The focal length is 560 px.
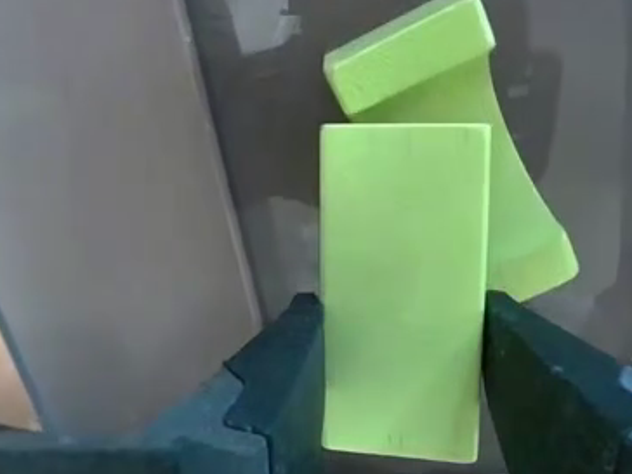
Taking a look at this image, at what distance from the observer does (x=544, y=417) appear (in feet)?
0.234

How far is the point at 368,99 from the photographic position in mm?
103

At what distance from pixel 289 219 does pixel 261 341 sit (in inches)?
2.66

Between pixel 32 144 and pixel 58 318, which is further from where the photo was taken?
pixel 58 318

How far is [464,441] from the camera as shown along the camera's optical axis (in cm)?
9.8

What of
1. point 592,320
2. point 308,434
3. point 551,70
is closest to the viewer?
point 308,434

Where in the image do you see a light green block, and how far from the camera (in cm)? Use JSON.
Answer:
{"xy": [403, 282], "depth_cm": 9.4}

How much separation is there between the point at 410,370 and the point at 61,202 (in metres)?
0.102

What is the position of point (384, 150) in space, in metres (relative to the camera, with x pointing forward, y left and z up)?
(0.089, -0.011, 0.014)

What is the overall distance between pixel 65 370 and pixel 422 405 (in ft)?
0.388

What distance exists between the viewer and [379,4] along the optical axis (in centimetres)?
12.5

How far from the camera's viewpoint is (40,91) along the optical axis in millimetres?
136

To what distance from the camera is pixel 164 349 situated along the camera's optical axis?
0.547ft

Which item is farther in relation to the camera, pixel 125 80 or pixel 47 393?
pixel 47 393

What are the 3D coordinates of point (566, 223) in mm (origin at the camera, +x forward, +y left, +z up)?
(147, -67, 4)

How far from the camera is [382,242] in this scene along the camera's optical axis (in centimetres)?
9.3

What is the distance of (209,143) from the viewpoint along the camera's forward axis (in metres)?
0.140

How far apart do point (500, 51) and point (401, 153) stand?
58mm
